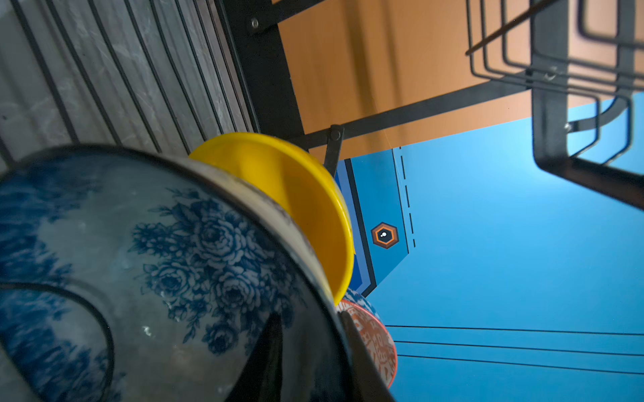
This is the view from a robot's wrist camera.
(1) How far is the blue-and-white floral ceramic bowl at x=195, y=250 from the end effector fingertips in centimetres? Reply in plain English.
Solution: The blue-and-white floral ceramic bowl at x=195, y=250 is 6.2 cm away.
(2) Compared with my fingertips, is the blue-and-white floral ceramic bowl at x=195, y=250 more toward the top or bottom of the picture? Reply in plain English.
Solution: The blue-and-white floral ceramic bowl at x=195, y=250 is nearer the top of the picture than the fingertips.
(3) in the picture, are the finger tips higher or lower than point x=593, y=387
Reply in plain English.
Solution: The finger tips are higher in the picture.
